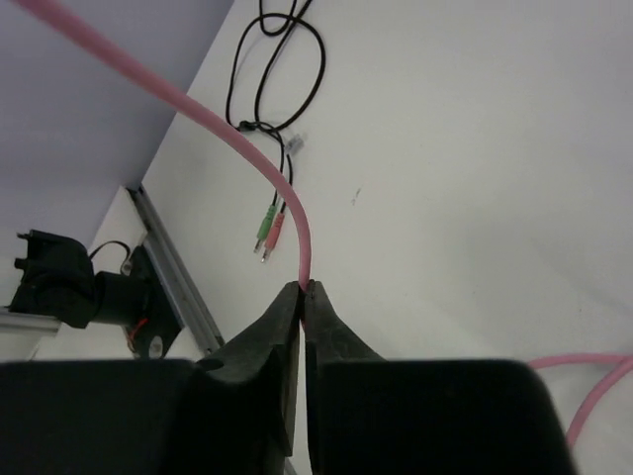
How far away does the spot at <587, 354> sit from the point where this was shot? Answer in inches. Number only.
7
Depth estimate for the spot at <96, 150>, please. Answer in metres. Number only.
0.64
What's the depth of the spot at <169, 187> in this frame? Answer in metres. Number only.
0.56
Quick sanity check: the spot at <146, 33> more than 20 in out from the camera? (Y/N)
Y
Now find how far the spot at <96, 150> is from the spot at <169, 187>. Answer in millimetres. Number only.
193
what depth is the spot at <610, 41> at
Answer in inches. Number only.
8
